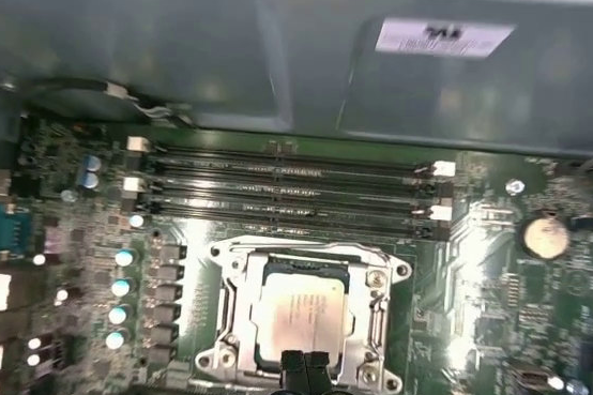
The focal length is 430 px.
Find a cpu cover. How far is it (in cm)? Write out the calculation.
Pixel: (238, 315)
Edge pixels: (218, 308), (388, 321)
Apparent size = √((388 - 218)² + (321 - 308)²) = 170 px
Actual size ≈ 8.3 cm
Depth = focal length × actual size / apparent size = 430 × 8.3 / 170 = 21.0 cm
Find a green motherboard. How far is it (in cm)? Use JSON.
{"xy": [483, 300], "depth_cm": 20.8}
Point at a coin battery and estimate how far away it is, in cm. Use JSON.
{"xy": [546, 236], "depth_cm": 20.2}
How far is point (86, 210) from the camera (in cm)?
22.5
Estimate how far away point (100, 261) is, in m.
0.223
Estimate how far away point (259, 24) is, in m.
0.109
